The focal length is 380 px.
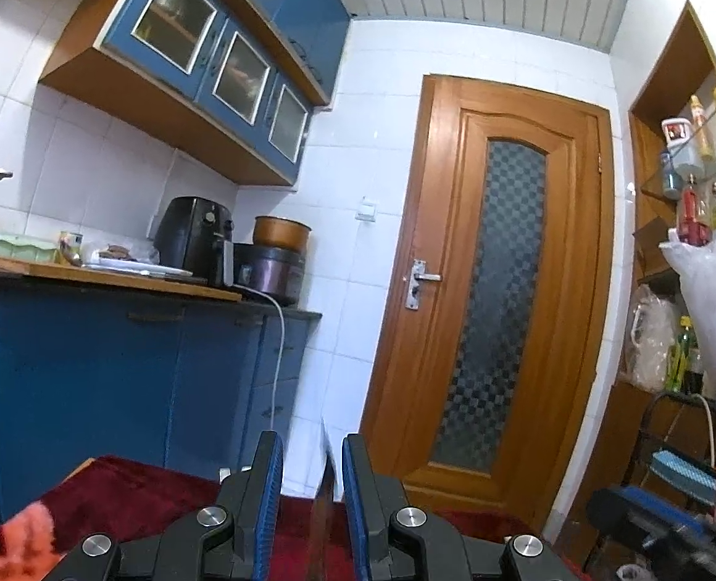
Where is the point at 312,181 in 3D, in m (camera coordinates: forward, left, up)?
(1.621, 0.192, 0.484)

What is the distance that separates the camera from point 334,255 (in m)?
1.556

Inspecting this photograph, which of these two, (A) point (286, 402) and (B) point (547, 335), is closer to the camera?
(B) point (547, 335)

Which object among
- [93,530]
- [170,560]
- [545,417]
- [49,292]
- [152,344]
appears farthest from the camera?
[545,417]

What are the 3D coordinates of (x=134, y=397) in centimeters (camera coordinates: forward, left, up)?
(66.4, 45.7, -21.0)

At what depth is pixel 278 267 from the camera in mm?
1363

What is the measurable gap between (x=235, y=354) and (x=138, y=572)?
102.5 cm

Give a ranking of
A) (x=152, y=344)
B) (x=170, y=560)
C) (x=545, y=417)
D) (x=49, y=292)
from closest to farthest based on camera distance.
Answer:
(x=170, y=560), (x=49, y=292), (x=152, y=344), (x=545, y=417)

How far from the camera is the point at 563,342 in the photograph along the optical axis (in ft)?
4.179

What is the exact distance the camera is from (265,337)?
117.6cm

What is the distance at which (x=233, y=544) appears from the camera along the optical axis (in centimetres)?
6.5

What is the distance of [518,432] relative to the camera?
4.158 ft

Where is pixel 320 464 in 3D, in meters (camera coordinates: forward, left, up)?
(1.468, 0.150, -0.721)

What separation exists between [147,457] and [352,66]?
5.927ft

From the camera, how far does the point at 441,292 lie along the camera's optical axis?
135.6 cm

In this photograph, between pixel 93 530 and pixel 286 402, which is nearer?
pixel 93 530

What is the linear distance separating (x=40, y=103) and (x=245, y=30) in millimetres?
704

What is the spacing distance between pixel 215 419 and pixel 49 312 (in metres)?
0.621

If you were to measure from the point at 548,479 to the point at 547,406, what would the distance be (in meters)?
0.292

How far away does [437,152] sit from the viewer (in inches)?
55.46

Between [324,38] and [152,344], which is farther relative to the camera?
[324,38]

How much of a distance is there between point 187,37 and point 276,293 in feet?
3.072

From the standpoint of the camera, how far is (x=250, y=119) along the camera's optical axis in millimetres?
1206
